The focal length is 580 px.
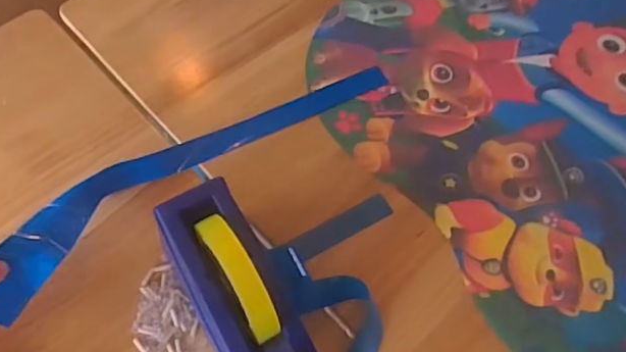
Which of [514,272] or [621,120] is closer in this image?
[514,272]

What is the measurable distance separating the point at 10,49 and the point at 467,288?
56.2 cm

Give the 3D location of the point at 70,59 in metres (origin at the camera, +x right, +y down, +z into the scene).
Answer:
(-0.276, -0.133, 0.653)

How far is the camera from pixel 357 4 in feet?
2.385

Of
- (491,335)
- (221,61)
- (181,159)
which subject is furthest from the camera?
(221,61)

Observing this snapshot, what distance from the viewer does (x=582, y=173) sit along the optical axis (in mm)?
639

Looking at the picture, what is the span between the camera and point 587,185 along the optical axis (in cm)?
63.4

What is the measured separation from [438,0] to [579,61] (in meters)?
0.183

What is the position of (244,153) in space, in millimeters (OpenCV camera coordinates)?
(-73, -24, 611)

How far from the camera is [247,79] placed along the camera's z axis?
656 mm

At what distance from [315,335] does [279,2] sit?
1.332ft

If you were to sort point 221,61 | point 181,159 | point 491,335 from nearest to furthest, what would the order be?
point 491,335, point 181,159, point 221,61

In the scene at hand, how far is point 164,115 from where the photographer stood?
0.624 meters

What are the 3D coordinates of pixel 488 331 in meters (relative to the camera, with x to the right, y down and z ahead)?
(0.160, 0.142, 0.538)

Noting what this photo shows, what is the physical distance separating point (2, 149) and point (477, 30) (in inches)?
22.19

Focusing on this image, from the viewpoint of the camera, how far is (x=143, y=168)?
1.925 feet

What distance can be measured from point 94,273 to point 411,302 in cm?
30.1

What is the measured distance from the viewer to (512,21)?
0.736m

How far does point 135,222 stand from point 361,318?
0.236 meters

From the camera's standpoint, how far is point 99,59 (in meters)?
0.656

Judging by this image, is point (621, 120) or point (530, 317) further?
point (621, 120)

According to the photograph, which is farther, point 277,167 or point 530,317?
point 277,167

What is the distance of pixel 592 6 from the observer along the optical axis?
0.766 m
